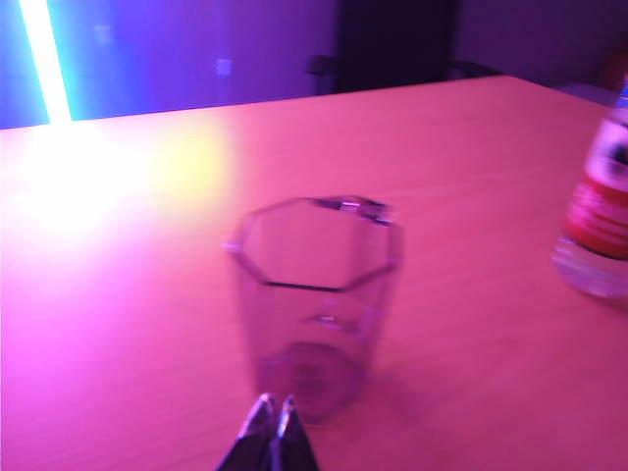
Compute the distance along the gripper's forward axis from the finger tips to the bottle near (599, 217).
1: 100.0cm 2: 22.2cm 3: 47.2cm

2: 22.2cm

Compute the distance along the gripper's forward axis from the finger tips to the mug near (314, 305).
1: 15.5cm 2: 8.5cm

2: 8.5cm

Which way should the end effector shift to line up with the bottle near (599, 217), left or right?
1: right 2: left

1: right

